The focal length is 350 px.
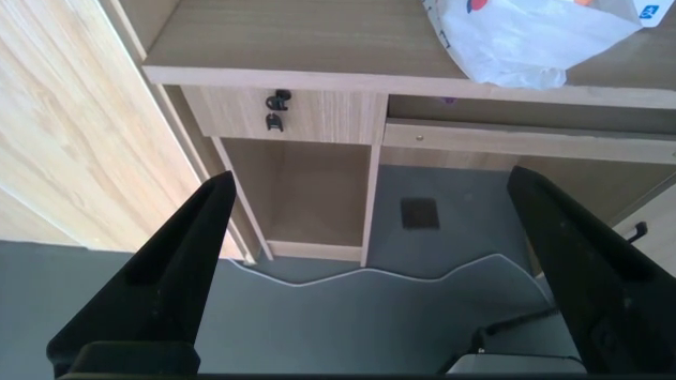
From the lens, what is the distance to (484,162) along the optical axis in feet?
3.995

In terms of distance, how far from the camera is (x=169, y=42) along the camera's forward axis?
1.626 ft

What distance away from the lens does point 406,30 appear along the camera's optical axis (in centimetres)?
50.8

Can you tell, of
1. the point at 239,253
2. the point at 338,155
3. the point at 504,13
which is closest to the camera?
the point at 504,13

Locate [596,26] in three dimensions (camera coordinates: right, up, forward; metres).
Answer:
(0.274, 0.174, 0.388)

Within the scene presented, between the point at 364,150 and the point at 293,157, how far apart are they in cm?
23.0

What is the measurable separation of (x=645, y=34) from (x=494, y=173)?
2.591 feet

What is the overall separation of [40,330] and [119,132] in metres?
0.747

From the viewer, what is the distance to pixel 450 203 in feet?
3.900

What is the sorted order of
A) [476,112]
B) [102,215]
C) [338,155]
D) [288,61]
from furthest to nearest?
[338,155]
[102,215]
[476,112]
[288,61]

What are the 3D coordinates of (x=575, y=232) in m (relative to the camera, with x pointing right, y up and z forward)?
(0.063, -0.011, 0.096)

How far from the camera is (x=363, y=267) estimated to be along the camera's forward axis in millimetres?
1060

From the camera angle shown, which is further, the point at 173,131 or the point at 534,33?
the point at 173,131

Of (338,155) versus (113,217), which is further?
(338,155)

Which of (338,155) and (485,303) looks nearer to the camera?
(485,303)

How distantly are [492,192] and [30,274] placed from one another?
145.2cm

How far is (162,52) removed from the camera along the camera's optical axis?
483mm

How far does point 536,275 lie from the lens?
1045mm

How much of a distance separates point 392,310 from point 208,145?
65.3 centimetres

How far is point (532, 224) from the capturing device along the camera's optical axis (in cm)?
11.5

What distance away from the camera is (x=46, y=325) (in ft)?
3.171

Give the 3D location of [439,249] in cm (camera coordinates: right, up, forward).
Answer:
(30.6, -18.3, 109.3)

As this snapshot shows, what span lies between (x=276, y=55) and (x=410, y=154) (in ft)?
2.700
